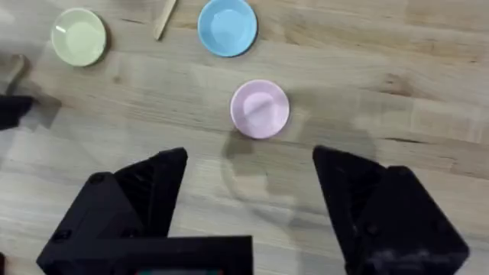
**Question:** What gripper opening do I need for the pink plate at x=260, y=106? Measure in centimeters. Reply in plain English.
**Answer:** The true width of the pink plate at x=260, y=106 is 7.7 cm.

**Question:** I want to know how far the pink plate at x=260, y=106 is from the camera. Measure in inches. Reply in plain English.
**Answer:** The depth of the pink plate at x=260, y=106 is 14.8 in.

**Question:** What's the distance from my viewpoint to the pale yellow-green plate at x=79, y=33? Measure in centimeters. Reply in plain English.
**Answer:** Along the camera's viewing axis, the pale yellow-green plate at x=79, y=33 is 39.2 cm out.

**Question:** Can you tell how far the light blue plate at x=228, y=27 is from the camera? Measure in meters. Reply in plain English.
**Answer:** Seen from the camera, the light blue plate at x=228, y=27 lies at a depth of 0.373 m.

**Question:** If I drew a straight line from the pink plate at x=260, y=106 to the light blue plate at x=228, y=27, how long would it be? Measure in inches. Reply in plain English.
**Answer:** The straight-line distance between the pink plate at x=260, y=106 and the light blue plate at x=228, y=27 is 4.5 in.

